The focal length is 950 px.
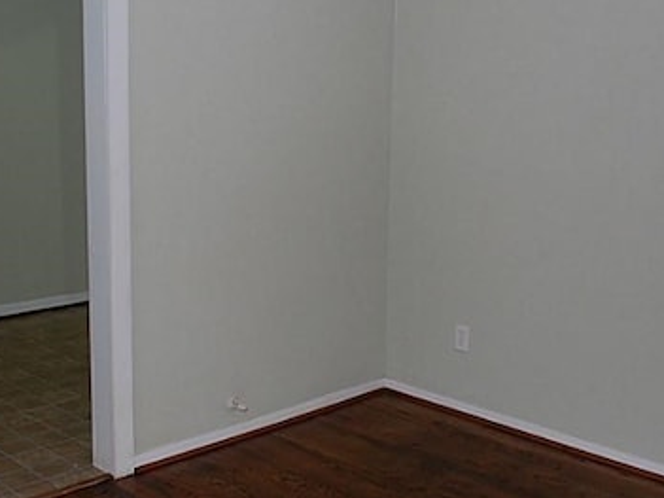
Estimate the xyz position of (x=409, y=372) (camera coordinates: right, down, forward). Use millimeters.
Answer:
(394, 626, 4812)

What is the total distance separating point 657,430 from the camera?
3.92m

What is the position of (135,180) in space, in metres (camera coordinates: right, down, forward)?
(-0.76, -0.26, 3.65)

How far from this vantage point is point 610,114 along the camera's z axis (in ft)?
12.8

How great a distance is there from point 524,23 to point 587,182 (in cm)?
74

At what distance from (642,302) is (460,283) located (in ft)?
2.96

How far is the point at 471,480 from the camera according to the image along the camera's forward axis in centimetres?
386

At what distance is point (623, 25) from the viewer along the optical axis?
12.6ft

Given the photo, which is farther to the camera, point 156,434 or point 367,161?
point 367,161

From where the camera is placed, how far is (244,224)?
4.10 m

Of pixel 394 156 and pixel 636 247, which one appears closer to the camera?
pixel 636 247

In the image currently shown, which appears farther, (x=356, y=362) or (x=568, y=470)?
(x=356, y=362)

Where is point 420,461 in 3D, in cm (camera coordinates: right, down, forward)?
(38, 90, 403)

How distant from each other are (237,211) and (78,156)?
269 centimetres

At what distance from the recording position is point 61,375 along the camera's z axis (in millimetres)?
4938

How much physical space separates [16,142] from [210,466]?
10.1 feet

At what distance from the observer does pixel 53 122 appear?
20.4 feet

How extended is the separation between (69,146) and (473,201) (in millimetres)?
3112

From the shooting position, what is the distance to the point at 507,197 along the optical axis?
14.0 feet

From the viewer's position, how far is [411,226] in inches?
185

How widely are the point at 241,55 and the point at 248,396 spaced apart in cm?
149
